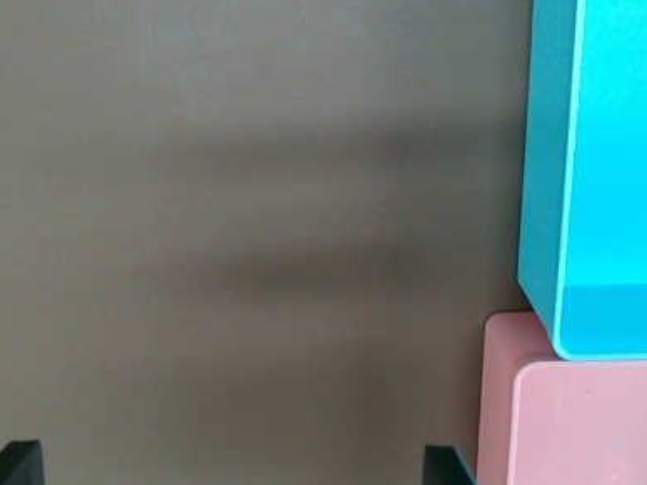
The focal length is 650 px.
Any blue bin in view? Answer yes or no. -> Yes.
